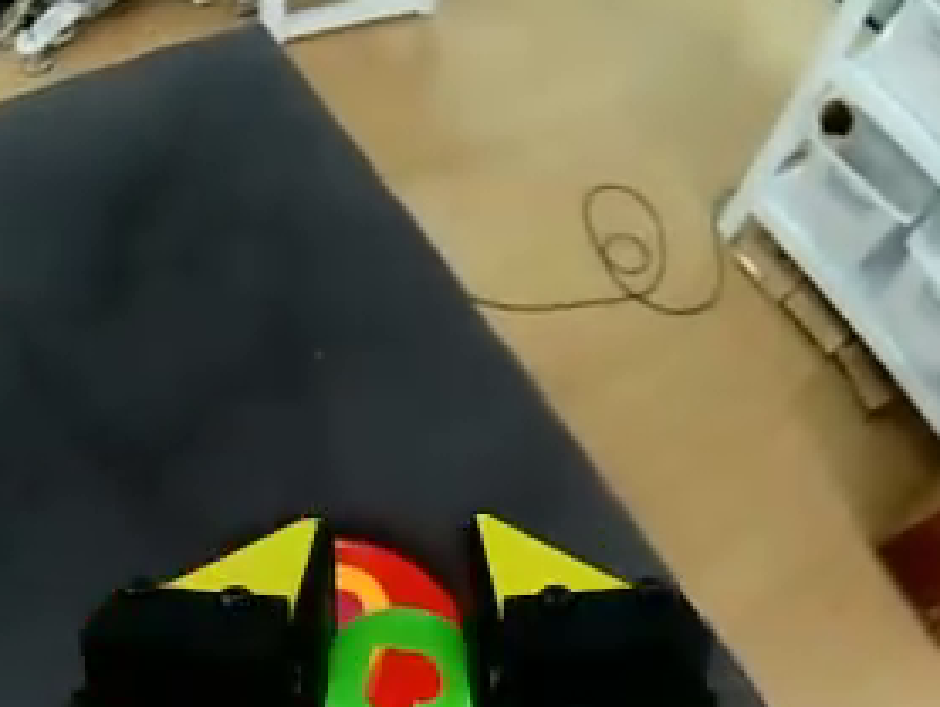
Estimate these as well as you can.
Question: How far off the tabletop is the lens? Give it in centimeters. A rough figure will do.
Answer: The camera is at 44cm.

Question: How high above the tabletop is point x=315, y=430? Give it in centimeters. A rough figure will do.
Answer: It's 0cm up.

